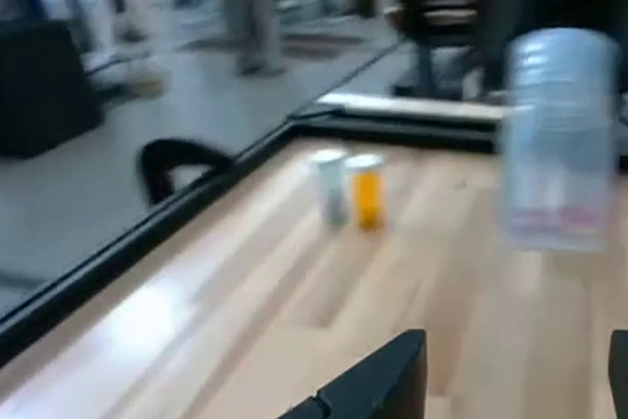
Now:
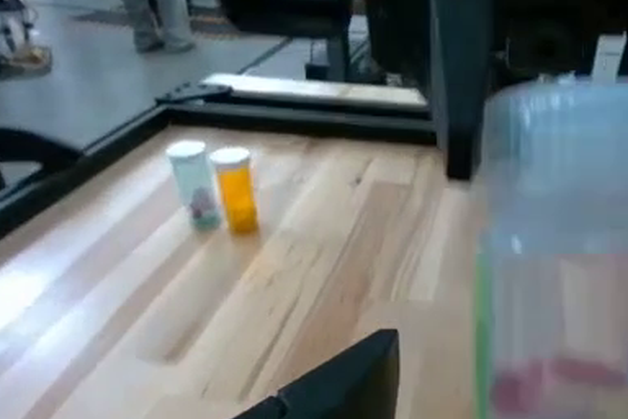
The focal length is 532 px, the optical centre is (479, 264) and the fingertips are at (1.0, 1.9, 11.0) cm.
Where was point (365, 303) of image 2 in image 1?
[477, 289]
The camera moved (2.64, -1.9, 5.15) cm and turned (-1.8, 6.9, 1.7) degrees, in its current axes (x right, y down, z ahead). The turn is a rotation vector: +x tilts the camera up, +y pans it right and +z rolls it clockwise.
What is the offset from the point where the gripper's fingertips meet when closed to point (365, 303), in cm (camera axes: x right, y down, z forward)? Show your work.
Same point in image 1: (477, 289)
Lens distortion: small
Without the rotation = (477, 289) rotated by (1.8, -6.9, -1.7) degrees = (413, 273)
Disparity in x = 413 − 365 = 48 px
Pixels from centre = 413 − 479 = -66 px
Depth = (focal length × move right − pixels from centre × move ahead) / disparity = (532 × 2.64 − (-66) × 5.15) / 48 = (1404.48 − (-339.9)) / 48 = 1744.38 / 48 = 36.3 cm
Right of the camera = (x − centre x) × depth / focal length = (365 − 479) × 36.3 / 532 = -7.8 cm
Down from the camera = (y − centre y) × depth / focal length = (303 − 264) × 36.3 / 532 = 2.7 cm
Offset = (right, down, depth) − fingertips = (-7.8, 2.7, 36.3) − (1.0, 1.9, 11.0) = (-8.8, 0.8, 25.3) cm
Between the fingers? no
